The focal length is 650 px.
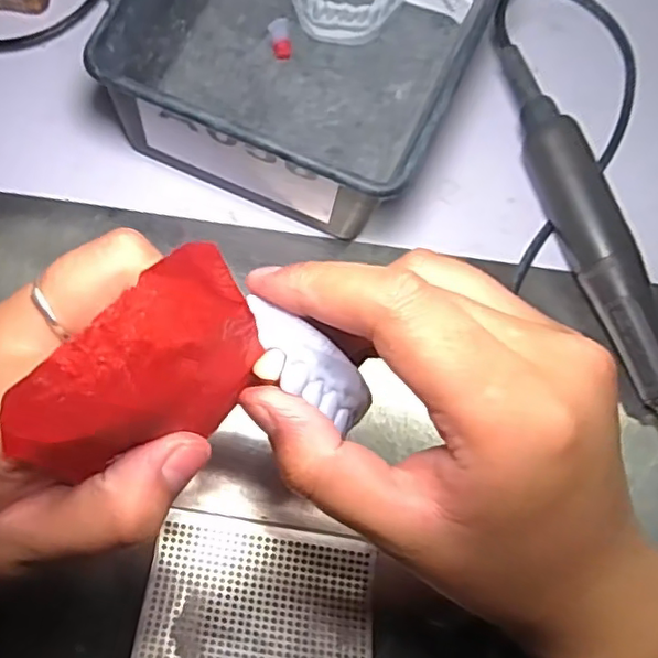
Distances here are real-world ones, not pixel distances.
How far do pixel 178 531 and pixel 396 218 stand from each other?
7.71 inches

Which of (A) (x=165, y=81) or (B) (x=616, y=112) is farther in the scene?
(B) (x=616, y=112)

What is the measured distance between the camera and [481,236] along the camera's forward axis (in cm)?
36.4

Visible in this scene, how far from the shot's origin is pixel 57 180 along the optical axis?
343 mm

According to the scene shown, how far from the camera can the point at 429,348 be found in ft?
0.571

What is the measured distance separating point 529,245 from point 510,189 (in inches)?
1.35

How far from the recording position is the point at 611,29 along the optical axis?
0.420 meters

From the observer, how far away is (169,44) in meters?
0.363

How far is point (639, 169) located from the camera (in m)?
0.412

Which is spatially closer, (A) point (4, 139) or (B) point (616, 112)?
(A) point (4, 139)

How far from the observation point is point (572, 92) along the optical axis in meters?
0.409

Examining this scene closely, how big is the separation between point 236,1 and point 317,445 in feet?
0.994

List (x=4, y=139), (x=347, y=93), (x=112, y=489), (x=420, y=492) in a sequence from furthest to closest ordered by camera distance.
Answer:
1. (x=347, y=93)
2. (x=4, y=139)
3. (x=420, y=492)
4. (x=112, y=489)

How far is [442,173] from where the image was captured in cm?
37.8

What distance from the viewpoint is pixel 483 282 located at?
21.4cm

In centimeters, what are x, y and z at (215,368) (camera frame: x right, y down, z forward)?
(-3.2, 1.1, 17.8)

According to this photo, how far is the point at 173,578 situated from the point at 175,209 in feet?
0.625

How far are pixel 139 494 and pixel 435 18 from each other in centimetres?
34.2

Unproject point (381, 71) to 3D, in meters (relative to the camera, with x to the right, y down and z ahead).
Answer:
(0.025, -0.137, 0.393)

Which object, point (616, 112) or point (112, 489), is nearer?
point (112, 489)

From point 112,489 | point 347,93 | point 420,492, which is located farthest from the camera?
point 347,93

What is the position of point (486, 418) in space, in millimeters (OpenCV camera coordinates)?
(39, 24, 171)
